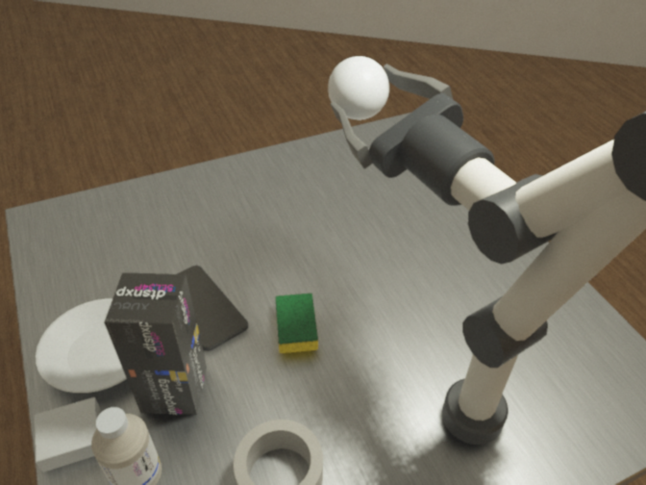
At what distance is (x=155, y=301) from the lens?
68.5 cm

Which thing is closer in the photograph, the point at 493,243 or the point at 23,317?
the point at 493,243

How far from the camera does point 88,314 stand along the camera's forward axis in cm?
90.0

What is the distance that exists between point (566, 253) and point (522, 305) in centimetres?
9.4

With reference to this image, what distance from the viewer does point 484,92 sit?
2810 mm

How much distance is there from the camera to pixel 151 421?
2.607 ft

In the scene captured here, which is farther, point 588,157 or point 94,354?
point 94,354

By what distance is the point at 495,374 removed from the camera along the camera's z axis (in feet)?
2.241

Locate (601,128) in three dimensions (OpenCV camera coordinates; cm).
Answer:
(124.0, -50.8, 261.2)

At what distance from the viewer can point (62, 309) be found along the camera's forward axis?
0.926m

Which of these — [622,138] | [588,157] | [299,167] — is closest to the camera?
[622,138]

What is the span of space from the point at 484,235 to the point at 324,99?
7.528ft

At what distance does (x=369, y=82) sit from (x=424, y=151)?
5.66 inches

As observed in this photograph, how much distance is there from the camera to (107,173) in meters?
2.343

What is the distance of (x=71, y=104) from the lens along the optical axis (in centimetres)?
268.3

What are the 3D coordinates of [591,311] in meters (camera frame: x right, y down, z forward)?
(0.425, 0.109, 0.928)

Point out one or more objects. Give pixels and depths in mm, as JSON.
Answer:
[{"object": "bottle", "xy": [125, 449], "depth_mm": 660}, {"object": "box", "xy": [158, 342], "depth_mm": 687}, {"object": "ball", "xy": [359, 88], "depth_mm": 696}, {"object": "plate", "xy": [80, 350], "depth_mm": 868}]

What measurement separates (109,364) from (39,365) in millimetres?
87
